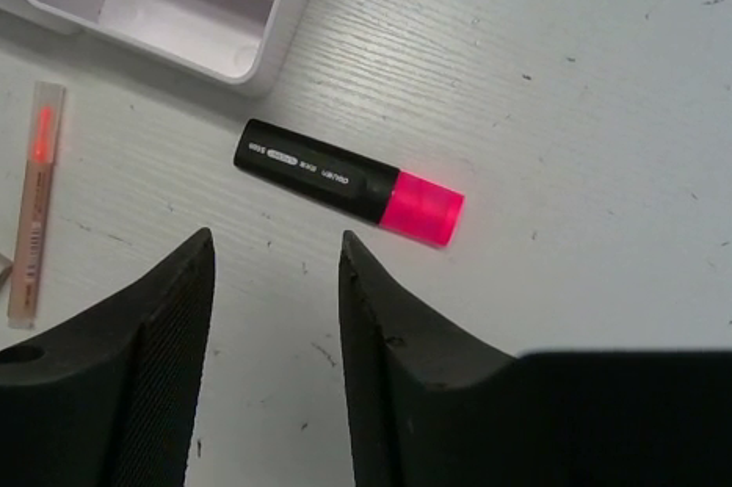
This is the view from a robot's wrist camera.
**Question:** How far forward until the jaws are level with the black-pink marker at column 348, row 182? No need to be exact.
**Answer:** 9 cm

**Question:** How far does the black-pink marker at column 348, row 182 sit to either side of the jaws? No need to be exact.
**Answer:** 3 cm to the right

